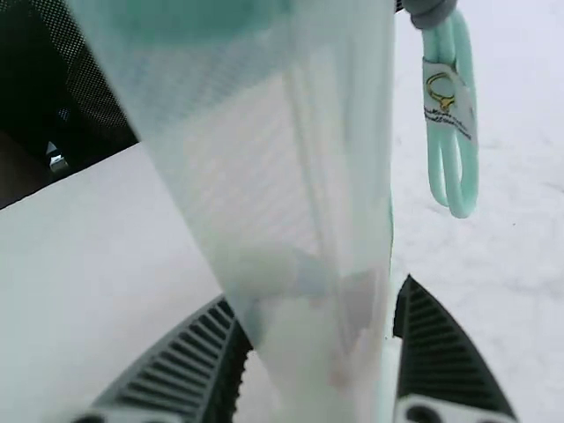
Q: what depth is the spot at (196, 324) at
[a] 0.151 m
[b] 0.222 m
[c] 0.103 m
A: [c] 0.103 m
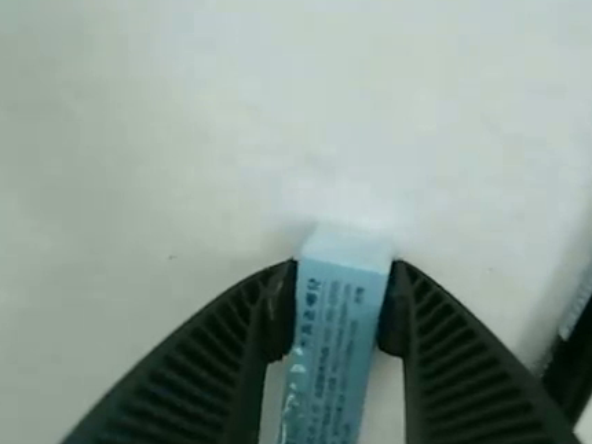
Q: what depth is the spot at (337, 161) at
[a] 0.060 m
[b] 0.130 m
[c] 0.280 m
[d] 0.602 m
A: [b] 0.130 m
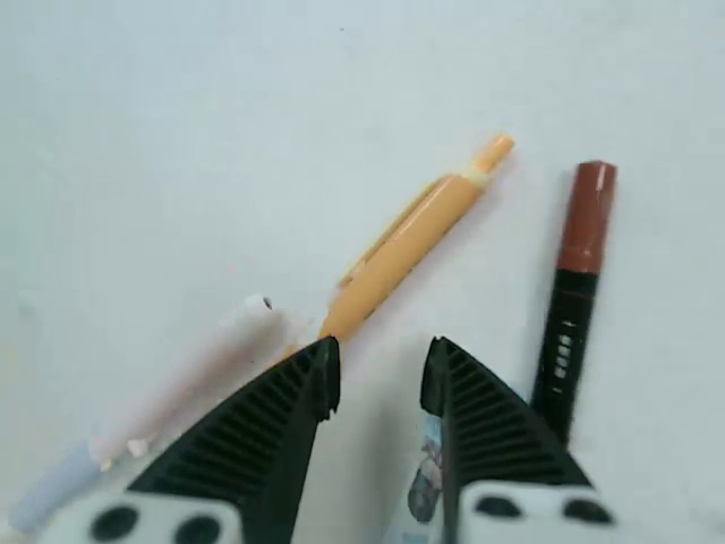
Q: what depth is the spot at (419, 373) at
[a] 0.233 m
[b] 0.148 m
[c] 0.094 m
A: [b] 0.148 m
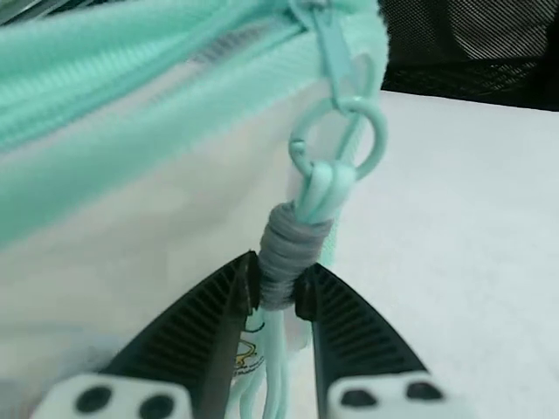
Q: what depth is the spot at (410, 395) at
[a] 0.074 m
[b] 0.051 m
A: [a] 0.074 m
